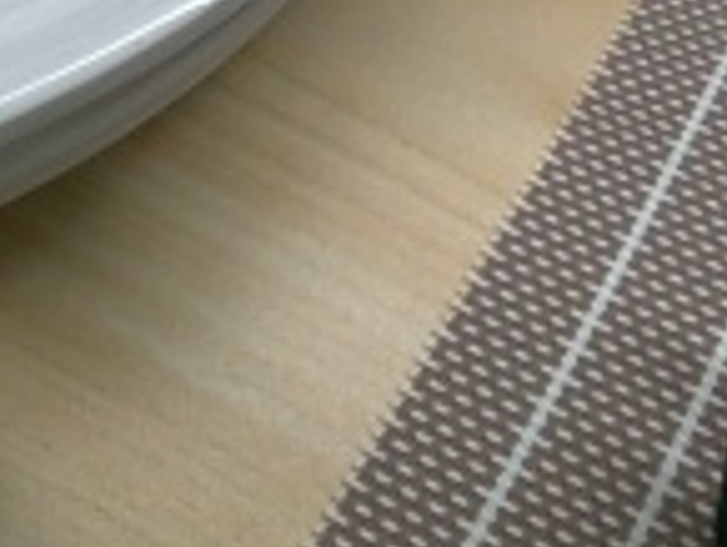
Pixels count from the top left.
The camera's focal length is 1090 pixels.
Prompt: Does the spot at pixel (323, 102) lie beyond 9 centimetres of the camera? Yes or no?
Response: Yes

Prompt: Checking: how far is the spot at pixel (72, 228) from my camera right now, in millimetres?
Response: Maybe 116 millimetres.

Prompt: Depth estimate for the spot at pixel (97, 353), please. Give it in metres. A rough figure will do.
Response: Estimated at 0.11 metres.

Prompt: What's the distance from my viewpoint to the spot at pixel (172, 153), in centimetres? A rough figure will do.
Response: Its depth is about 12 centimetres.

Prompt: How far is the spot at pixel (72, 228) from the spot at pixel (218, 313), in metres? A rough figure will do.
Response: It comes to 0.02 metres.

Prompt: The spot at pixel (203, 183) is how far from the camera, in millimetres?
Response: About 121 millimetres.

